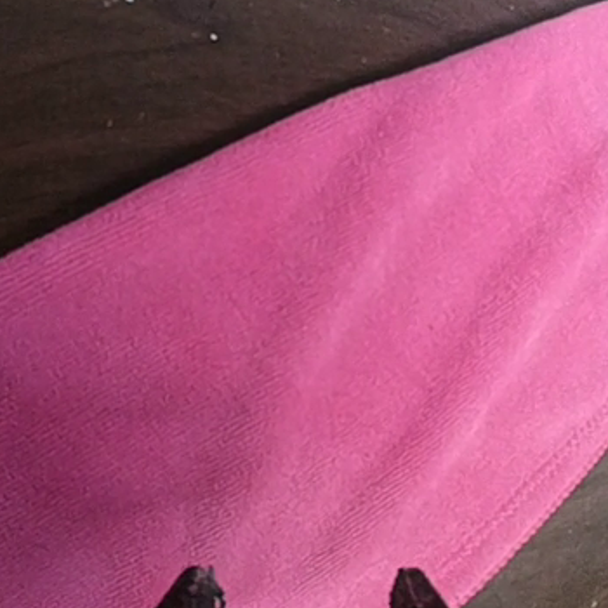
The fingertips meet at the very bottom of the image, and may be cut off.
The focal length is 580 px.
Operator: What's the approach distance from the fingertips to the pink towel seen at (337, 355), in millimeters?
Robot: 67 millimeters
